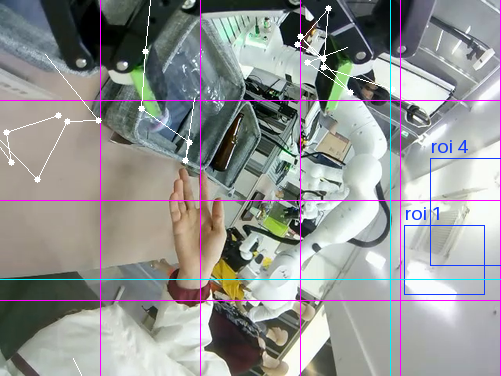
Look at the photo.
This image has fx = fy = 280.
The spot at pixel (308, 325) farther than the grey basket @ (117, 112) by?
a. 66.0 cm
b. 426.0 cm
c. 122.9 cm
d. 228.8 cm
b. 426.0 cm
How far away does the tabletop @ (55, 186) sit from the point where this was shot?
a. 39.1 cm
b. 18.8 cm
a. 39.1 cm
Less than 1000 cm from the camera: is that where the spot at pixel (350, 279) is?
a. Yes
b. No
a. Yes
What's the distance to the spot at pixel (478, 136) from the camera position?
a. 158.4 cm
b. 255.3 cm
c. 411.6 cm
b. 255.3 cm
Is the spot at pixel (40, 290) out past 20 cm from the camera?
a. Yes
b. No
a. Yes
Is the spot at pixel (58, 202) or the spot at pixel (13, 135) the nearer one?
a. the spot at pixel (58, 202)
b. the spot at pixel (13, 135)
b. the spot at pixel (13, 135)
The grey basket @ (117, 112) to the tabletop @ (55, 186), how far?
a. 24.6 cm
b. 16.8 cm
b. 16.8 cm
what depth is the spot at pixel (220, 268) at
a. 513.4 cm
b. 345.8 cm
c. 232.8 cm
c. 232.8 cm
